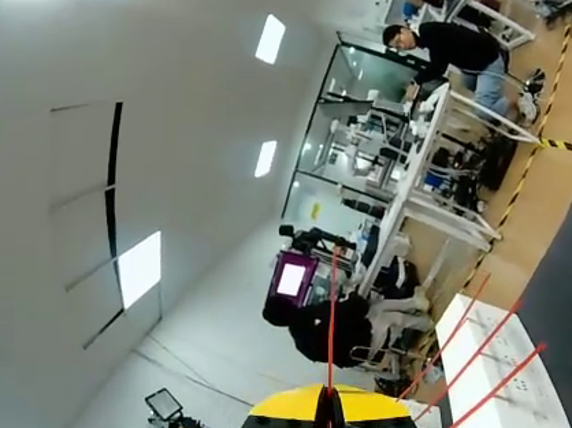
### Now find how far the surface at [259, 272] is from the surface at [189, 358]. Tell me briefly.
About 6.5 feet, straight-line.

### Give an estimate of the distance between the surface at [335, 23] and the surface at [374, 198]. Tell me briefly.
roughly 11.2 feet

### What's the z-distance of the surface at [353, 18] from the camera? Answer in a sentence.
That's 12.1 feet.

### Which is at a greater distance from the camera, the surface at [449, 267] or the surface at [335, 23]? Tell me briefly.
Looks like the surface at [335, 23].

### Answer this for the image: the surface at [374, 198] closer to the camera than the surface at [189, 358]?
No.

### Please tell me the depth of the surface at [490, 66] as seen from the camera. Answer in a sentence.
It's 4.6 feet away.

